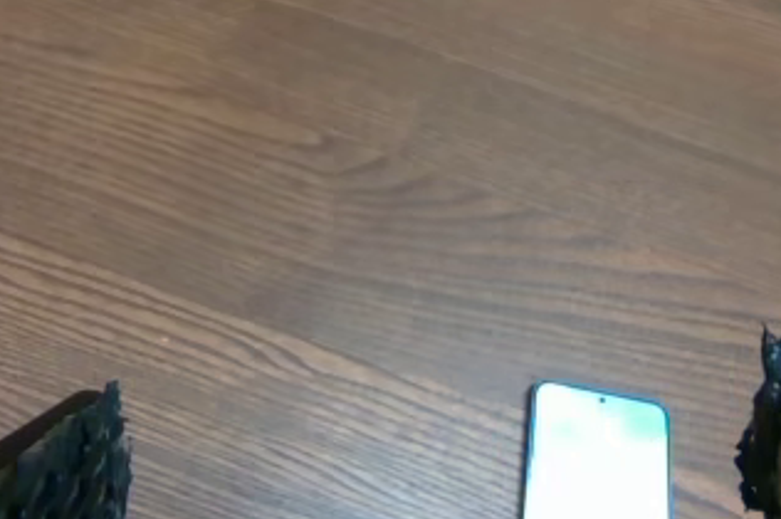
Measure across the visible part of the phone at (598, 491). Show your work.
Actual size ≈ 7.6 cm
Edge pixels: (525, 487), (671, 496)
Size in the image = sqrt((671 - 525)^2 + (496 - 487)^2) = 146 px
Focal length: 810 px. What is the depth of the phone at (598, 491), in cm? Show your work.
Depth = focal length * actual size / size in the image = 810 * 7.6 / 146 = 42.2 cm
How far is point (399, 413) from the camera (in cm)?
40.5
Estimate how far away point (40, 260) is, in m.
0.41
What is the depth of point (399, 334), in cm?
42.6
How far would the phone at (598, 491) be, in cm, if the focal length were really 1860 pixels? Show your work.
Depth = focal length * actual size / size in the image = 1860 * 7.6 / 146 = 96.8 cm
